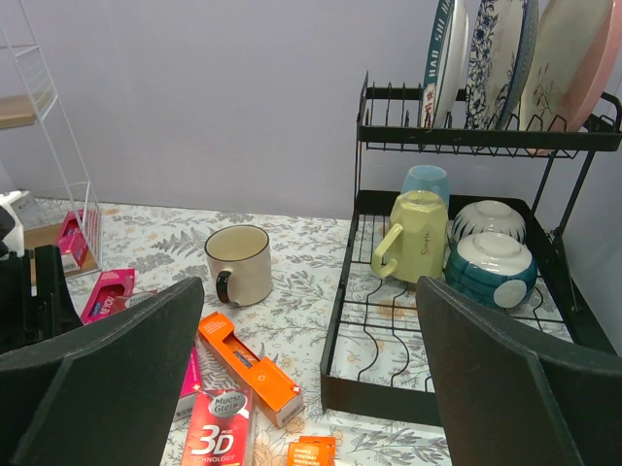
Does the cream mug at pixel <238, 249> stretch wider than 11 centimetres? no
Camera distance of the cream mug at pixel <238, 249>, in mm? It's 555 millimetres away.
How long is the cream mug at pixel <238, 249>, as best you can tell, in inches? 4.5 inches.
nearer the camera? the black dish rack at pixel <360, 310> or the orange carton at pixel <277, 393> The orange carton is closest.
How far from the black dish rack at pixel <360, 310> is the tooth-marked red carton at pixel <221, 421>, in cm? I get 23.4 centimetres.
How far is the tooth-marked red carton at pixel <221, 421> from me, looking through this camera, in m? About 0.358 metres.
